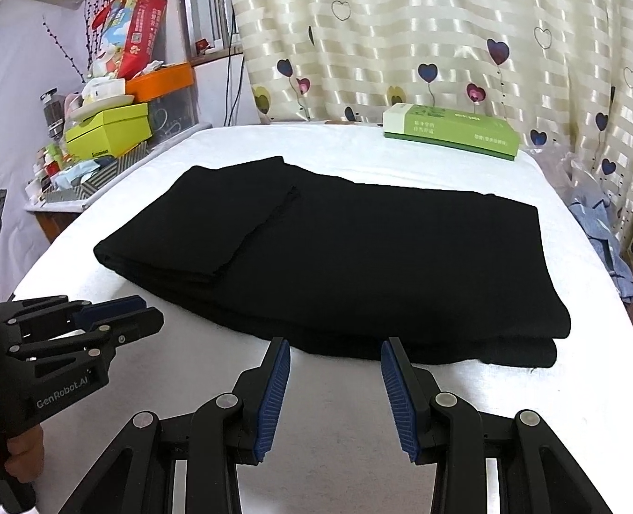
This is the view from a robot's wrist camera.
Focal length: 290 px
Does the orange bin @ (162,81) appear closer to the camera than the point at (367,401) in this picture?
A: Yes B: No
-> B
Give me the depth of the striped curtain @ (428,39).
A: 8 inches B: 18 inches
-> B
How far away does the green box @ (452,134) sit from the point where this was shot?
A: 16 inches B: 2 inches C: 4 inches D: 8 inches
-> A
